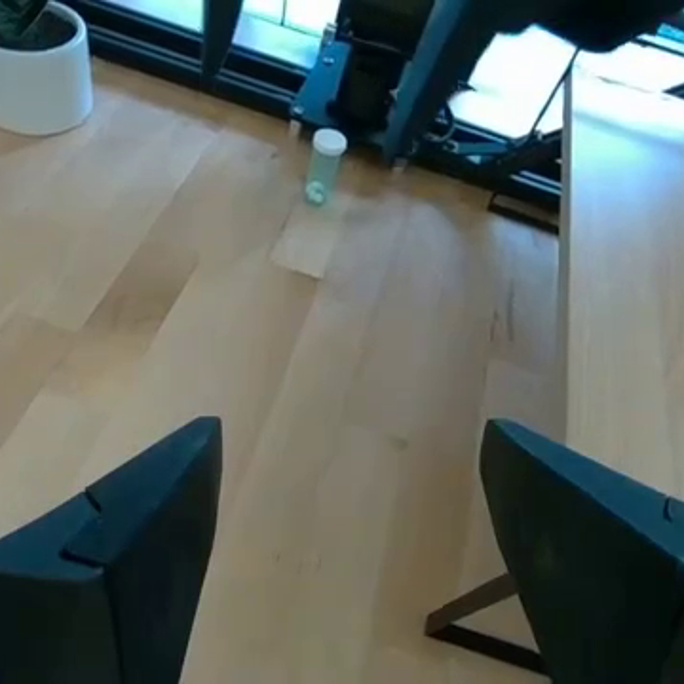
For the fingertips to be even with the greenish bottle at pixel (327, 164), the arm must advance 43.8cm.
